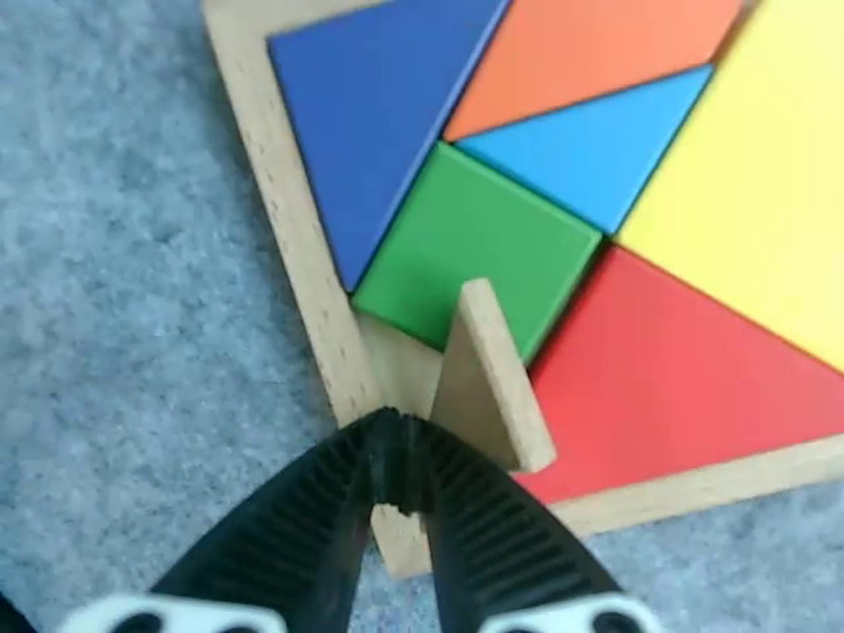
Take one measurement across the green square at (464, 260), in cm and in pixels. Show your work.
Physical size ≈ 3.6 cm
Opposite edges: (394, 222), (560, 313)
Apparent size = √((560 - 394)² + (313 - 222)²) = 189 px
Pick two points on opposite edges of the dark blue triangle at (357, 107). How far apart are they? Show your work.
Physical size ≈ 3.1 cm
Opposite edges: (273, 63), (432, 147)
Apparent size = √((432 - 273)² + (147 - 63)²) = 180 px
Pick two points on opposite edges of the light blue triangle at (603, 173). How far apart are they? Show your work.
Physical size ≈ 2.3 cm
Opposite edges: (582, 103), (619, 225)
Apparent size = √((619 - 582)² + (225 - 103)²) = 127 px
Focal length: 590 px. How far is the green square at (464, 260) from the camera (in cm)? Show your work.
Distance from the camera = focal length · physical size / apparent size = 590 · 3.6 / 189 = 11.2 cm
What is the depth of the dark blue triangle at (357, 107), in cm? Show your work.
Distance from the camera = focal length · physical size / apparent size = 590 · 3.1 / 180 = 10.2 cm
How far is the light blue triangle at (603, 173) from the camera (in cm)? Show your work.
Distance from the camera = focal length · physical size / apparent size = 590 · 2.3 / 127 = 10.7 cm
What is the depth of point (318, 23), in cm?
10.4
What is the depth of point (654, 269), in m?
0.110
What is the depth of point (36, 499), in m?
0.132
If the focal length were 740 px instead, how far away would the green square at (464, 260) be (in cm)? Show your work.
Distance from the camera = focal length · physical size / apparent size = 740 · 3.6 / 189 = 14.1 cm
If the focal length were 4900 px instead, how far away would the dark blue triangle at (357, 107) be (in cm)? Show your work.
Distance from the camera = focal length · physical size / apparent size = 4900 · 3.1 / 180 = 84.4 cm
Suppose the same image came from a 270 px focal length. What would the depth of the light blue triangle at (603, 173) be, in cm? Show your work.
Distance from the camera = focal length · physical size / apparent size = 270 · 2.3 / 127 = 4.9 cm
